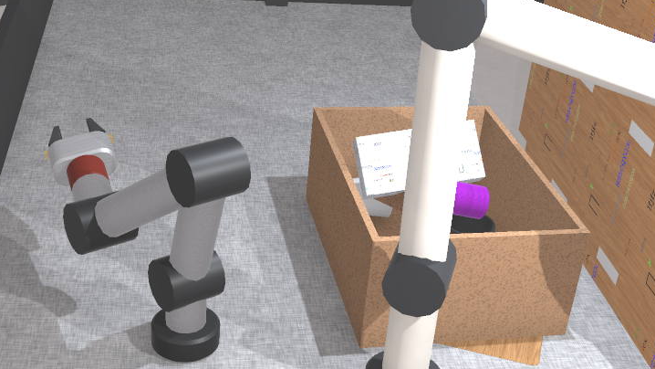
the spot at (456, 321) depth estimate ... 1.33 meters
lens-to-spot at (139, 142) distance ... 1.79 meters
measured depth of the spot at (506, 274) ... 1.30 meters
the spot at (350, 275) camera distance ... 1.36 meters
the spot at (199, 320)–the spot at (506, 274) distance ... 0.41 meters
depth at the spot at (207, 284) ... 1.23 meters
